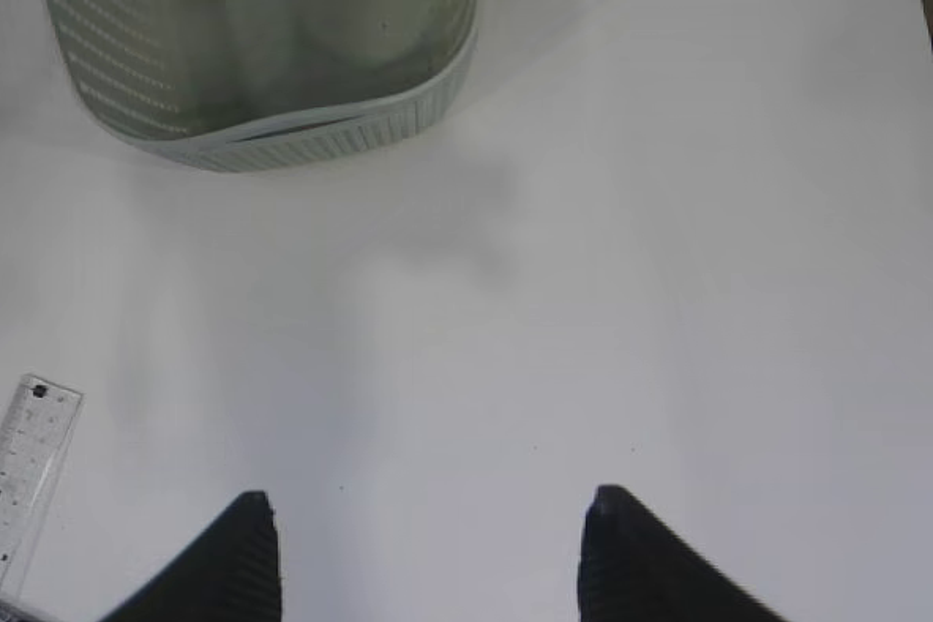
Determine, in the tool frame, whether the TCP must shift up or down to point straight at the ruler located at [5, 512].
down
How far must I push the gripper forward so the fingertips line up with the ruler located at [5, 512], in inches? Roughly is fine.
approximately 8 inches
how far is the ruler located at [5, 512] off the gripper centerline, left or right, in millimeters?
left: 190 millimeters
